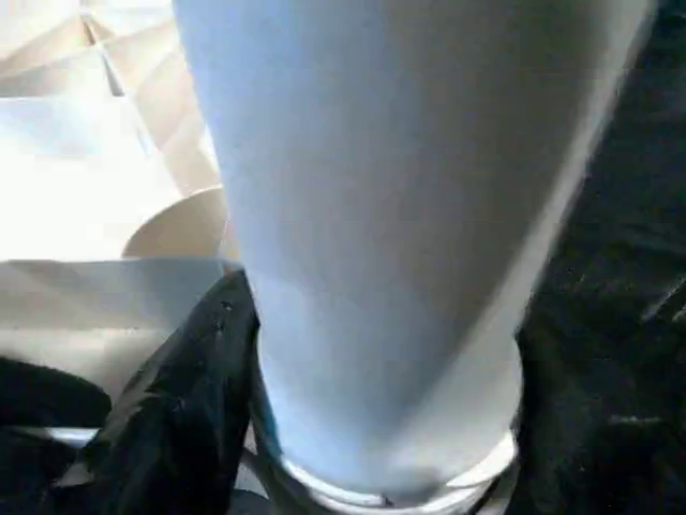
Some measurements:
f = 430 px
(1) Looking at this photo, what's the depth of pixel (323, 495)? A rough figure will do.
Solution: 3 inches
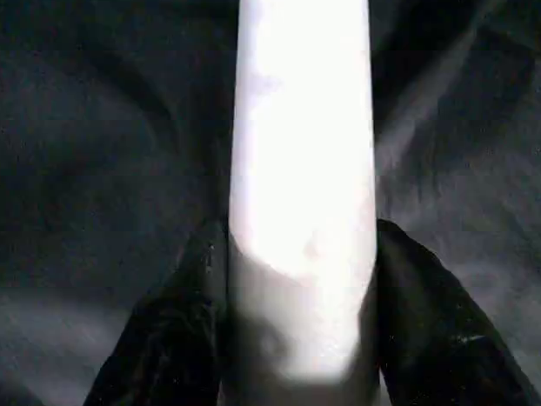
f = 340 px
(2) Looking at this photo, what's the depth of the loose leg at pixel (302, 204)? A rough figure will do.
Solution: 3 inches
